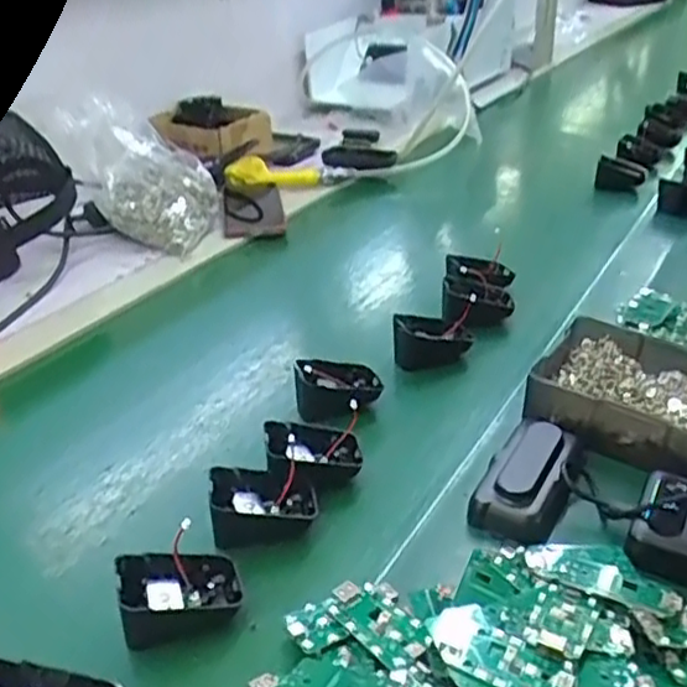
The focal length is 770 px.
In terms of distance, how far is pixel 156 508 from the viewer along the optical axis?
535mm

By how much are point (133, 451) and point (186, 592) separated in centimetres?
16.9

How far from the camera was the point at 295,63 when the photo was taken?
4.787 ft

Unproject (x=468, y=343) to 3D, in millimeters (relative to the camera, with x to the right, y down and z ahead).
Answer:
(110, 0, 675)

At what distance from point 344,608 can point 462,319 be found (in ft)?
1.123

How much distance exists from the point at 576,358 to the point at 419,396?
13.2 cm

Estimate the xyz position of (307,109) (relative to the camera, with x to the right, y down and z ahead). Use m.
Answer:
(-0.068, -0.445, 1.458)

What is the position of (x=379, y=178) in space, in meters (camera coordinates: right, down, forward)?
(0.054, -0.246, 1.146)

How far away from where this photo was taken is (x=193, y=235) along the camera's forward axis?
0.910m

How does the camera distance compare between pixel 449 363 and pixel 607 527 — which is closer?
pixel 607 527

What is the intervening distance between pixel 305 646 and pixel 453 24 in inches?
56.61

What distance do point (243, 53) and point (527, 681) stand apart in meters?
1.340

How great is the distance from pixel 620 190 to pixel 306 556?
31.17 inches

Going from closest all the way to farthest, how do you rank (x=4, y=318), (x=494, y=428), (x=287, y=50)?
(x=494, y=428)
(x=4, y=318)
(x=287, y=50)

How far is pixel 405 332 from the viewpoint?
2.182 ft

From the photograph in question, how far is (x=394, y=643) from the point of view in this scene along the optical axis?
1.302ft

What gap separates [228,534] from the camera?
1.583ft

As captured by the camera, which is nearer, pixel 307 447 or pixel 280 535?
pixel 280 535

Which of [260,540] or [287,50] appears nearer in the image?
[260,540]

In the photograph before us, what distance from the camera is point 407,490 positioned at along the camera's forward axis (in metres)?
0.542

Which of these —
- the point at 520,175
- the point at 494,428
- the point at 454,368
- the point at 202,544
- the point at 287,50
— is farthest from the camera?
the point at 287,50

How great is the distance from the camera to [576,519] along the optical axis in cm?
49.9

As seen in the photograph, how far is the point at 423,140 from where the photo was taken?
1.400m
